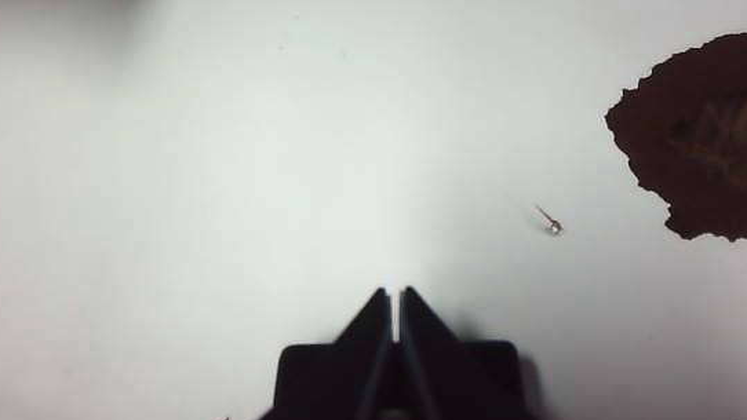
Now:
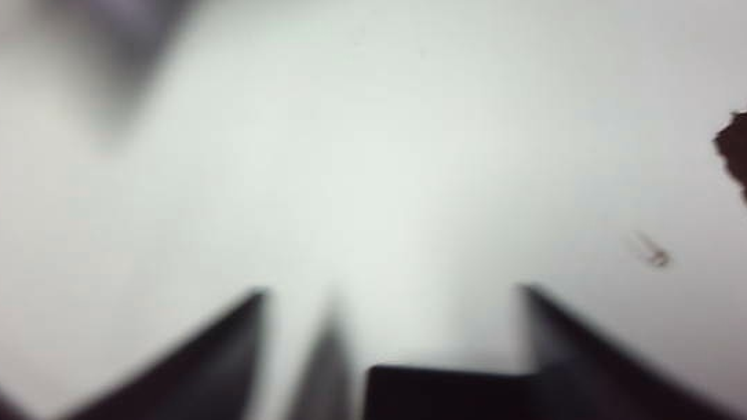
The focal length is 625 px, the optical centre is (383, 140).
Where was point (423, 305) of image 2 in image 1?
[344, 286]
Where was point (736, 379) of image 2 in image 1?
[619, 327]
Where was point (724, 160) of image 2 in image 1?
[612, 134]
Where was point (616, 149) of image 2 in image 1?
[519, 132]
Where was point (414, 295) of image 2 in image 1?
[336, 279]
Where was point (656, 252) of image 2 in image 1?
[552, 223]
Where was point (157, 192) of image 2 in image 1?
[96, 204]
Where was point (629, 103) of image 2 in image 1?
[530, 89]
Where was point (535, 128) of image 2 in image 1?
[446, 118]
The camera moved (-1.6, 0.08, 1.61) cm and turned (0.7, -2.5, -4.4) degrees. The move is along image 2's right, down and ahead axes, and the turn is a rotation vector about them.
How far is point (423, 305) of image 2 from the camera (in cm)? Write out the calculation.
In image 1: (344, 286)
Lens distortion: small
Without the rotation = (344, 286) rotated by (-0.7, 2.5, 4.4) degrees = (360, 291)
Shift in x = 360 - 423 = -63 px
Pixels from centre = 360 - 383 = -23 px
Depth = (focal length * move right - pixels from centre * move ahead) / shift = (625 * (-1.6) - (-23) * 1.61) / (-63) = (-1000 - (-37.03)) / (-63) = -962.97 / (-63) = 15.3 cm
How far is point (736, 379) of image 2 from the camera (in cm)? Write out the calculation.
In image 1: (619, 327)
Lens distortion: small
Without the rotation = (619, 327) rotated by (-0.7, 2.5, 4.4) degrees = (636, 358)
Shift in x = 636 - 736 = -100 px
Pixels from centre = 636 - 383 = 253 px
Depth = (focal length * move right - pixels from centre * move ahead) / shift = (625 * (-1.6) - 253 * 1.61) / (-100) = (-1000 - 407.33) / (-100) = -1407.33 / (-100) = 14.1 cm
